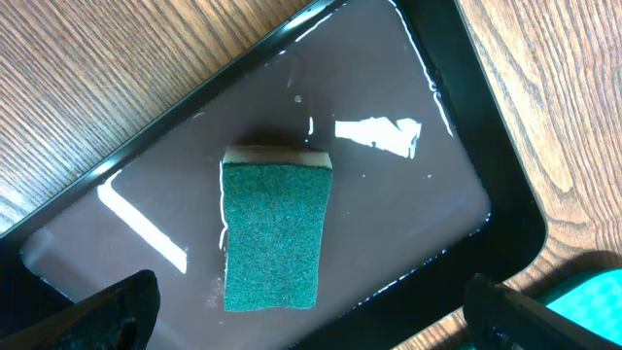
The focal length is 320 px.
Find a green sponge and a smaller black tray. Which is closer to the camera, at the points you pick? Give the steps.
Green sponge: pixel (274, 233), depth ≈ 16.3 cm
Smaller black tray: pixel (457, 146), depth ≈ 19.3 cm
Depths: 16.3 < 19.3
Closer to the camera: green sponge
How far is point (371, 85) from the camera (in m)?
0.173
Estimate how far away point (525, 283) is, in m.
0.248
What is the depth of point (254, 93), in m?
0.166
